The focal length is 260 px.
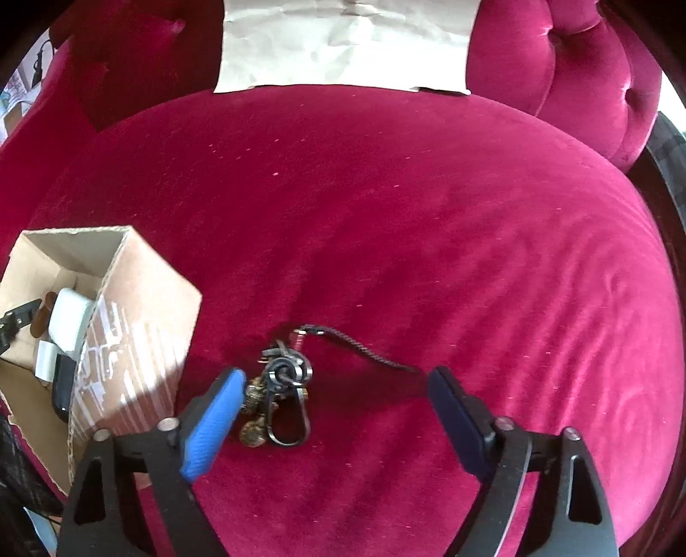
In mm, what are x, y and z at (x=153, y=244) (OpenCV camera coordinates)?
(-133, -37, 151)

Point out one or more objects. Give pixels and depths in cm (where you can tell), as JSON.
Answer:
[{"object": "dark braided cord", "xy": [363, 348]}, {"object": "seat cushion", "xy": [472, 214], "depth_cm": 15.0}, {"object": "box", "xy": [137, 326], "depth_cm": 8.6}]

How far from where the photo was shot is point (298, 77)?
0.222m

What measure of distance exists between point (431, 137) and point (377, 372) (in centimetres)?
18.6

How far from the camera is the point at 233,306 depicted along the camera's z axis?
0.135 metres

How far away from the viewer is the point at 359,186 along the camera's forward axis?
6.28 inches

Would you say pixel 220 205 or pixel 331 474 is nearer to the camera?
pixel 331 474

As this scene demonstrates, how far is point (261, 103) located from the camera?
0.208m

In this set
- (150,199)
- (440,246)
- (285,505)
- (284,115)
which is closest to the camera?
(285,505)

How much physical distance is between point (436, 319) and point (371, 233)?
60 millimetres

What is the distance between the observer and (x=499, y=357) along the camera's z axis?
4.74 inches

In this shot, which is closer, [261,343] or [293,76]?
[261,343]

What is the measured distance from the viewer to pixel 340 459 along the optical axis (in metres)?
0.108

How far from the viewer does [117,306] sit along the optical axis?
7.3cm

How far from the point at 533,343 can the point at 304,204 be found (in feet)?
0.536

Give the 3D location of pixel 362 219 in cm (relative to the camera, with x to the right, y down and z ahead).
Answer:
(1.4, -4.6, 15.1)

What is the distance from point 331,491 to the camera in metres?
0.102
